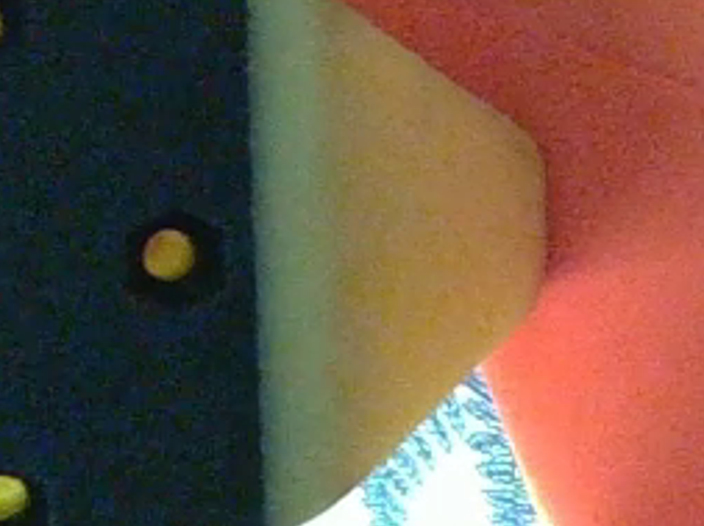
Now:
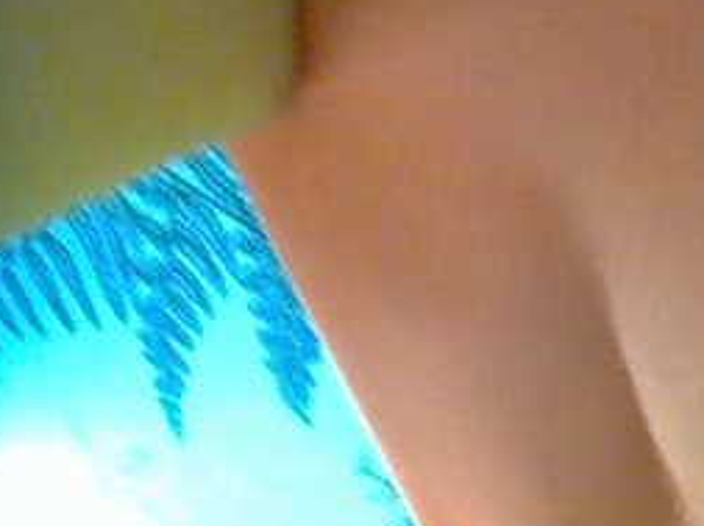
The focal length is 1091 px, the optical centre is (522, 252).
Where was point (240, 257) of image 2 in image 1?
[469, 420]
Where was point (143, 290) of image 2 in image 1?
hidden
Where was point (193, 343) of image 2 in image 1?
[411, 491]
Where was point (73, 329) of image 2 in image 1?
hidden
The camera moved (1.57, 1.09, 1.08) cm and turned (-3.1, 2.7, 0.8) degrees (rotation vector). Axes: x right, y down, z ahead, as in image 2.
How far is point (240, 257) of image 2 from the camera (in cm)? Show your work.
Match in image 1: (469, 420)
Lens distortion: small
Corrected for the turn = (469, 420) rotated by (3.1, -2.7, -0.8) degrees = (420, 362)
Shift in x = 420 − 240 = 180 px
Pixels from centre = 420 − 522 = -102 px
Depth = (focal length × move right − pixels from centre × move ahead) ÷ shift = (1091 × 1.57 − (-102) × 1.08) ÷ 180 = (1712.87 − (-110.16)) ÷ 180 = 1823.03 ÷ 180 = 10.1 cm
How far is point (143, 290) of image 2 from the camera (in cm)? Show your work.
Match in image 1: hidden, so can't triangulate
Estimated depth ≈ 11.1 cm
